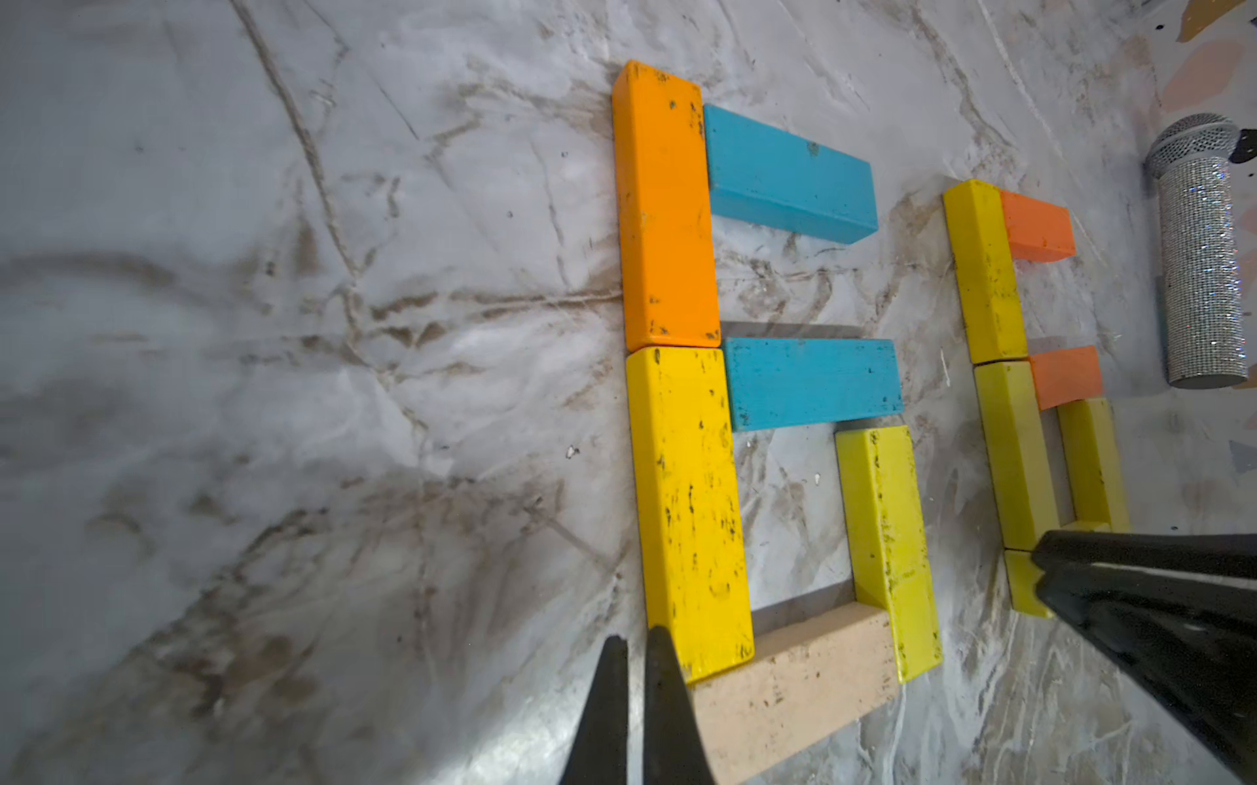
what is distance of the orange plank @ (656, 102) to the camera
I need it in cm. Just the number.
14.3
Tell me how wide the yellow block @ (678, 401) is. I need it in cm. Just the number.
3.1
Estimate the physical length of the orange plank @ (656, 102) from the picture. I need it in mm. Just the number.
87
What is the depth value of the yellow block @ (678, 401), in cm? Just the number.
13.2
